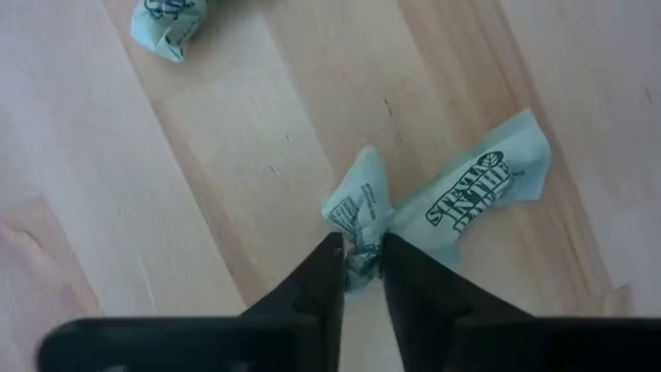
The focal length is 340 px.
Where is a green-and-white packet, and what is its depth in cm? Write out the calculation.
Location: (166, 21)
Edges: (131, 31), (195, 31)
Size in the image = 195 - 131 = 64 px
True size ~ 1.8 cm
Depth = focal length * true size / size in the image = 340 * 1.8 / 64 = 9.6 cm
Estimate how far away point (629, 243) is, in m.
0.12
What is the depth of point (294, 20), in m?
0.11
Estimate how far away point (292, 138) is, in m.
0.11
